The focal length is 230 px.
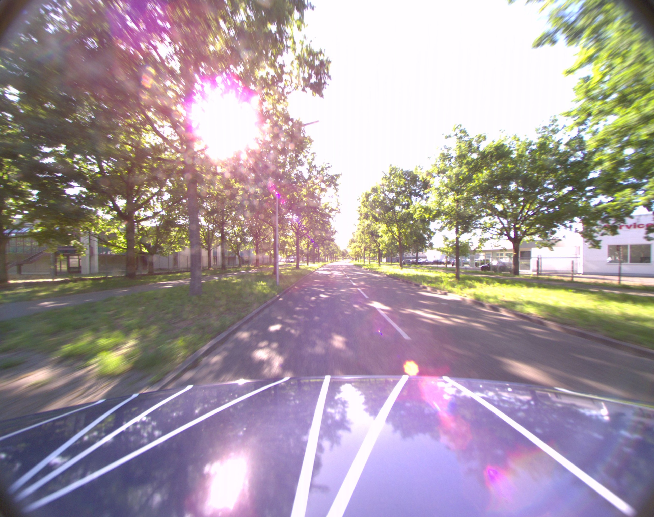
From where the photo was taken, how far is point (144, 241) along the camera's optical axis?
1854cm

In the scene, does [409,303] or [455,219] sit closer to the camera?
[409,303]

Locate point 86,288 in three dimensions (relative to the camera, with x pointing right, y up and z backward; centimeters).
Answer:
(-1191, -135, -1132)

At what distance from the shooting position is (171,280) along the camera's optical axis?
49.5ft

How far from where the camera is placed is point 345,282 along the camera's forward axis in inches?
615

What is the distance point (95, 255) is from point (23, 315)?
1421 inches

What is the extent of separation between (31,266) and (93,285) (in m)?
35.9

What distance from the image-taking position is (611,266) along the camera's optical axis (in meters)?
25.3

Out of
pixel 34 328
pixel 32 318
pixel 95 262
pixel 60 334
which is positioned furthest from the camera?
pixel 95 262

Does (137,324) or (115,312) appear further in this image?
(115,312)

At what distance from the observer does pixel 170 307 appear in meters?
7.09

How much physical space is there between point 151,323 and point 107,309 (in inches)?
104

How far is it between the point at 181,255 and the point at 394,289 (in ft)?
144

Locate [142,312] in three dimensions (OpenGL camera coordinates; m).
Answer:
(-5.33, -1.46, -6.58)

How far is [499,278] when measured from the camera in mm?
16157

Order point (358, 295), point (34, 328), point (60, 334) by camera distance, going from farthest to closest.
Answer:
point (358, 295) > point (34, 328) > point (60, 334)

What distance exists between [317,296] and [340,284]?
4.31m

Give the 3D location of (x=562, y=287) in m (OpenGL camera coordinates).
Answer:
(11.39, -1.30, -11.19)

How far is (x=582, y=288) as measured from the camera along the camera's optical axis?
10734mm

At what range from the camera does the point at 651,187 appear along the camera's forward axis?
928 centimetres

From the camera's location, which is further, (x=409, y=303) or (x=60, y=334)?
(x=409, y=303)

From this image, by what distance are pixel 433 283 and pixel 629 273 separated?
28540 millimetres

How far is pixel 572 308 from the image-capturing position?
6759mm
